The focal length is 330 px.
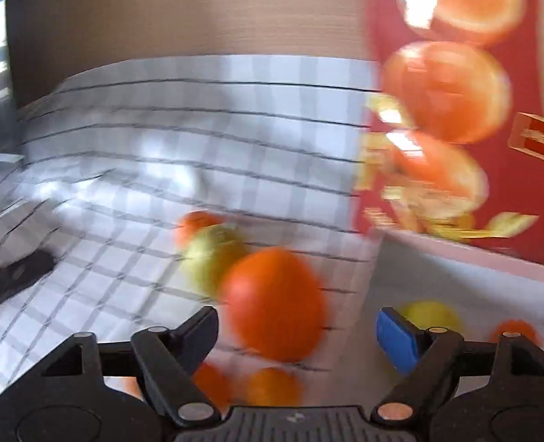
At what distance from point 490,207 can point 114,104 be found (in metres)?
0.430

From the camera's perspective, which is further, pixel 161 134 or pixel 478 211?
pixel 161 134

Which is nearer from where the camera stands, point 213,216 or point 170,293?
point 170,293

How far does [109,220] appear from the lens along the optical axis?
0.359 m

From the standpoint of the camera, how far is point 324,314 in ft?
0.695

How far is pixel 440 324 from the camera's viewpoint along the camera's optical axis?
17.4 centimetres

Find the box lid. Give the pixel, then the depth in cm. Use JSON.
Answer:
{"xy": [495, 85], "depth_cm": 16.6}

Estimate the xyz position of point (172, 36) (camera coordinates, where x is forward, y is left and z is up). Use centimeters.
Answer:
(32.9, 11.4, 20.7)

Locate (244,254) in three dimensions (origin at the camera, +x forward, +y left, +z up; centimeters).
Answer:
(24.8, 2.0, -2.5)

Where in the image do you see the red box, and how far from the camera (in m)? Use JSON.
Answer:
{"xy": [518, 108], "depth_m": 0.163}

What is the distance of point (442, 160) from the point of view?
0.215 metres

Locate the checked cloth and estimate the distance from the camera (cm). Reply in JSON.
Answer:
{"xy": [155, 144], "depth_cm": 34.5}

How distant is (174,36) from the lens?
0.328 metres

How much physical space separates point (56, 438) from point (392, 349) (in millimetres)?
107

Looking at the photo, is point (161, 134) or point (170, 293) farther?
point (161, 134)

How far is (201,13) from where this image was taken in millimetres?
304

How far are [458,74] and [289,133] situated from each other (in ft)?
0.655

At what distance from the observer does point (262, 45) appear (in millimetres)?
308

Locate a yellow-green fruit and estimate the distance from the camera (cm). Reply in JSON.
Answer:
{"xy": [213, 255], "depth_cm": 24.0}

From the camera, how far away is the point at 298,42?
0.967ft

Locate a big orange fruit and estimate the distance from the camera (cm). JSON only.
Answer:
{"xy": [273, 303], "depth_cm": 19.8}

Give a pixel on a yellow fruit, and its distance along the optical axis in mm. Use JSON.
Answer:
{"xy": [433, 313], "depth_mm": 184}

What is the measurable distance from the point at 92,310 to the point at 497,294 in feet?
1.156
